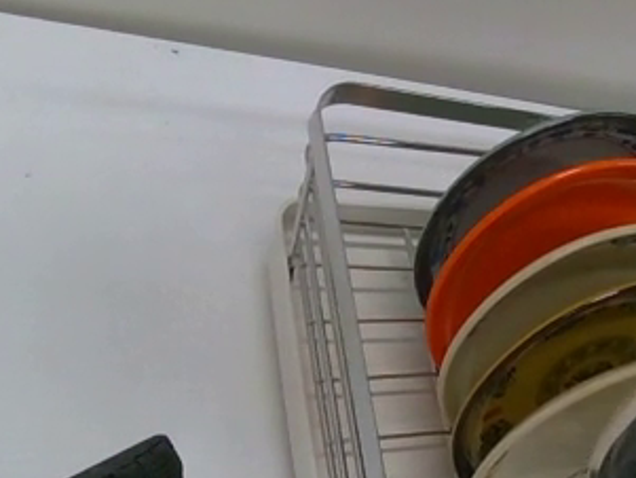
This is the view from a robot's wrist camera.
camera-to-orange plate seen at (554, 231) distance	34.6 centimeters
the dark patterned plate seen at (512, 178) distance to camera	35.3 centimeters
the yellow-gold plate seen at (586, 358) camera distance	35.1 centimeters
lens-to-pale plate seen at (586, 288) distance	33.1 centimeters
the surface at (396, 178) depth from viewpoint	53.2 centimeters
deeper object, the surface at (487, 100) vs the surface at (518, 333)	the surface at (487, 100)
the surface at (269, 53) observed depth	55.4 centimeters
